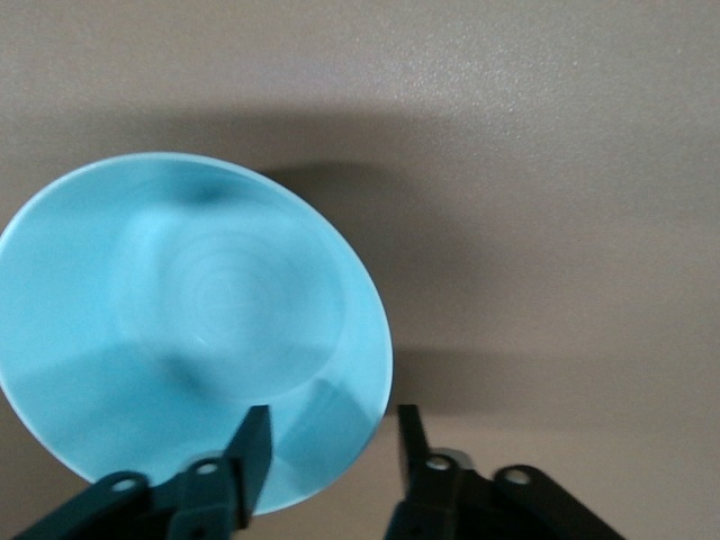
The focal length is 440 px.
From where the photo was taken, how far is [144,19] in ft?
0.454

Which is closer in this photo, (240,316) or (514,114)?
(514,114)

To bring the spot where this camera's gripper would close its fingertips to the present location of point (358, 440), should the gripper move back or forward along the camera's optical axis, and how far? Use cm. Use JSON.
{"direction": "back", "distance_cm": 2.8}

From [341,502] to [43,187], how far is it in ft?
0.583

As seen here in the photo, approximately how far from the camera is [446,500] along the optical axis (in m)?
0.100

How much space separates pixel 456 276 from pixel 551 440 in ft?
0.283

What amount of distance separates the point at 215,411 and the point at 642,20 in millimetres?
201

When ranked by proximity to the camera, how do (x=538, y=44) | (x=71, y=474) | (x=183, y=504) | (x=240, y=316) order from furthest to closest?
(x=71, y=474)
(x=240, y=316)
(x=538, y=44)
(x=183, y=504)

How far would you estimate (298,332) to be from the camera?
6.58 inches

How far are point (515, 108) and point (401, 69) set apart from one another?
0.131ft

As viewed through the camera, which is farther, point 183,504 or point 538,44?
point 538,44

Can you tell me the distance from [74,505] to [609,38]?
0.643ft

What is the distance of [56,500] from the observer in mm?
203

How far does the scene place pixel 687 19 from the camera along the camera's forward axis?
13.3cm

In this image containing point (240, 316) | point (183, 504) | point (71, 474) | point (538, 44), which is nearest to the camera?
point (183, 504)

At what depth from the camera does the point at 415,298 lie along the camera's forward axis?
16.5 centimetres

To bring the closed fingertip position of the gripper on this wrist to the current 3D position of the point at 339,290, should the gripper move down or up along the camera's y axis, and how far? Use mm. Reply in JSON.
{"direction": "up", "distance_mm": 53}

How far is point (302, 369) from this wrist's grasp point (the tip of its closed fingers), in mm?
26

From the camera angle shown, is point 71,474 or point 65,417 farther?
point 71,474

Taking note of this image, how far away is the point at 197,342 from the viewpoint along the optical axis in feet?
0.558

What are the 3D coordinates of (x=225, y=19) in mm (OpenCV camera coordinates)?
(-44, -80, 137)

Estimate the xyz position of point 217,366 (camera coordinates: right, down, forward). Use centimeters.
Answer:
(-5.8, 3.8, 17.2)

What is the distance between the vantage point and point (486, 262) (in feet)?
0.524

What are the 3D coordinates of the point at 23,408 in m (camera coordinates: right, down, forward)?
(-0.108, 0.044, 0.137)

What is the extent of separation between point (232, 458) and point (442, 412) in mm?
91

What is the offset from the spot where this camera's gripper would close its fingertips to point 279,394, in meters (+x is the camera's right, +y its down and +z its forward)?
(-0.023, -0.010, 0.011)

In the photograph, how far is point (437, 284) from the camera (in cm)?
16.3
